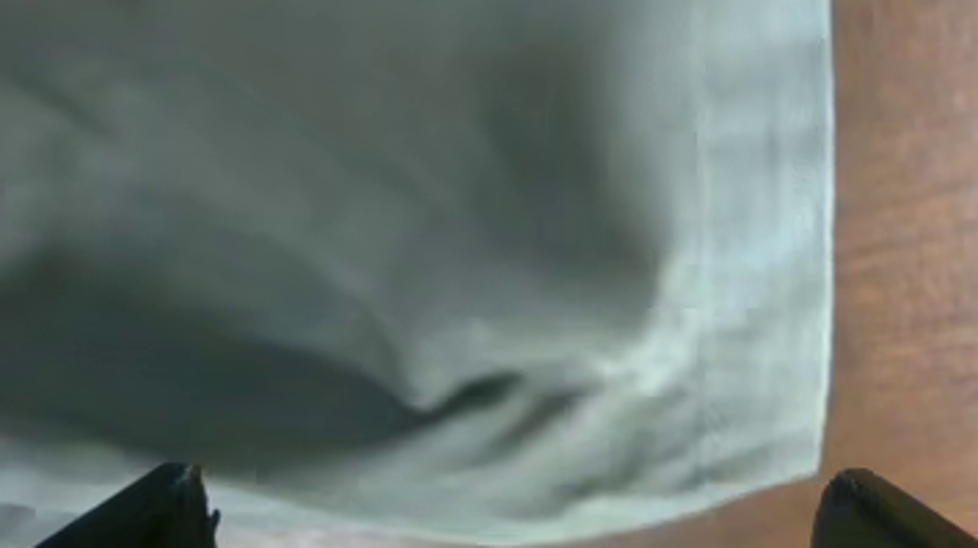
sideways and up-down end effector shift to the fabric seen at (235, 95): Left by 46 millimetres and up by 24 millimetres
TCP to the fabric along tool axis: 67 millimetres
